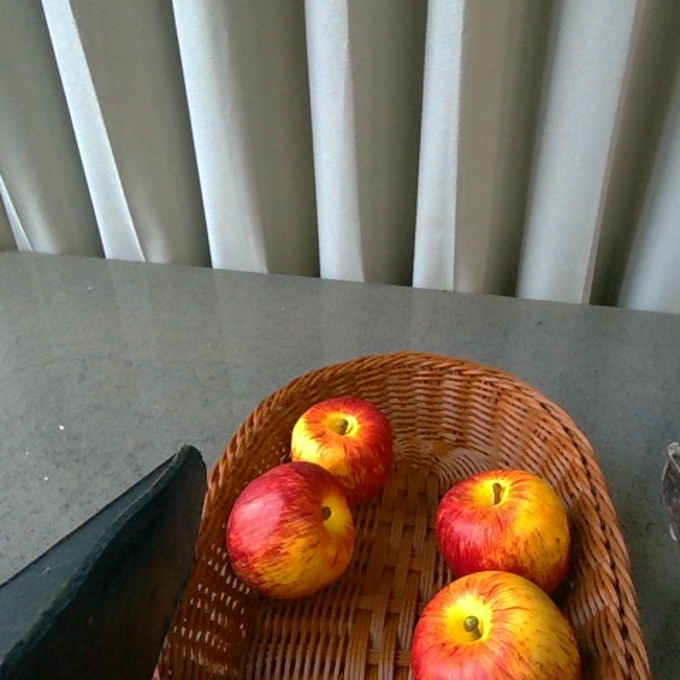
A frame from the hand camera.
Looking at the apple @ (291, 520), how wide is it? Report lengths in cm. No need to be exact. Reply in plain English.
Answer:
That'd be about 7 cm.
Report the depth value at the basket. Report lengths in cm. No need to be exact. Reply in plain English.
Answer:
About 44 cm.
